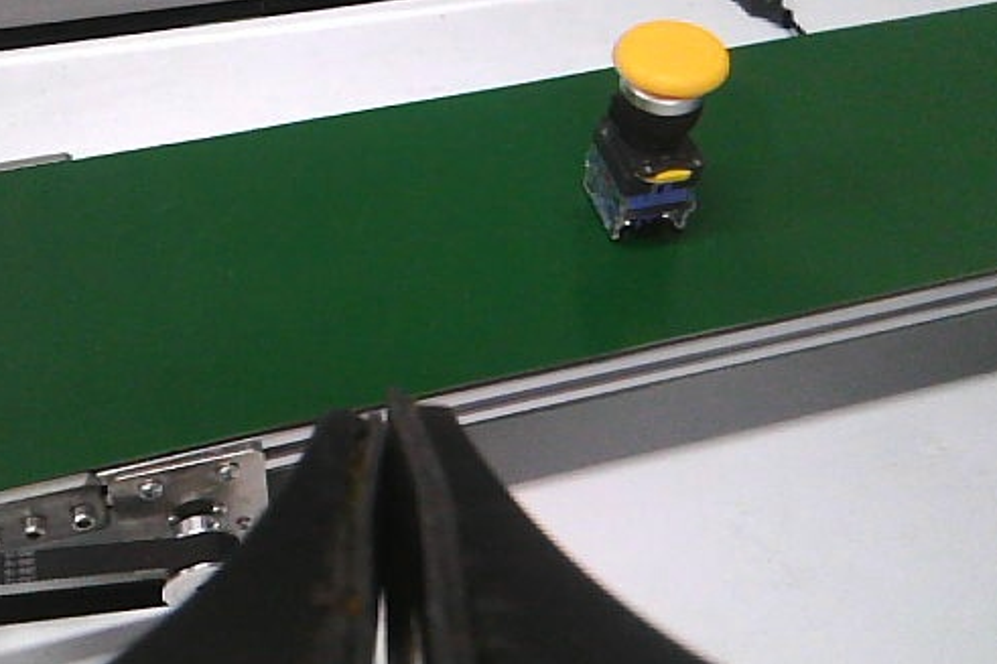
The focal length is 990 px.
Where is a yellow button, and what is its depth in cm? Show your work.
Position in the image: (673, 57)
Endpoints: (614, 59), (727, 59)
Span in the image = 727 - 614 = 113 px
Real span ~ 3.5 cm
Depth = focal length * real span / span in the image = 990 * 3.5 / 113 = 30.7 cm
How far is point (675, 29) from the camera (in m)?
0.328
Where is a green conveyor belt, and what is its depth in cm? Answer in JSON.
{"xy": [96, 311], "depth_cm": 35.6}
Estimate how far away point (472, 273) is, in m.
0.367
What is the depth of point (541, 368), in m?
0.338
